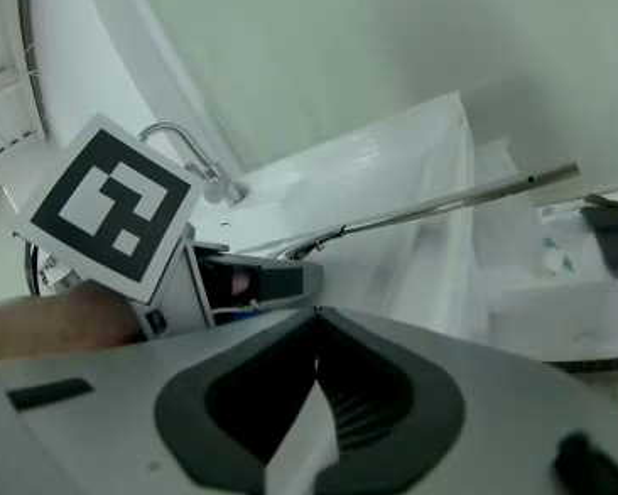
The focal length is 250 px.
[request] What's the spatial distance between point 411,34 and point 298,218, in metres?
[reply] Around 0.418 metres, point to point.
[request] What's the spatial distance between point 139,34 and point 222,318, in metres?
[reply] Around 1.024 metres, point to point.
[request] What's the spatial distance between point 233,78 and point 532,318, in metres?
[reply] Around 1.028 metres, point to point.
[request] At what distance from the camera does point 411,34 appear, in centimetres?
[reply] It's 35.8 centimetres away.
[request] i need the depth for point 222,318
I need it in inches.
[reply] About 5.8 inches from the camera.
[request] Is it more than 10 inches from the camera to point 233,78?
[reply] yes
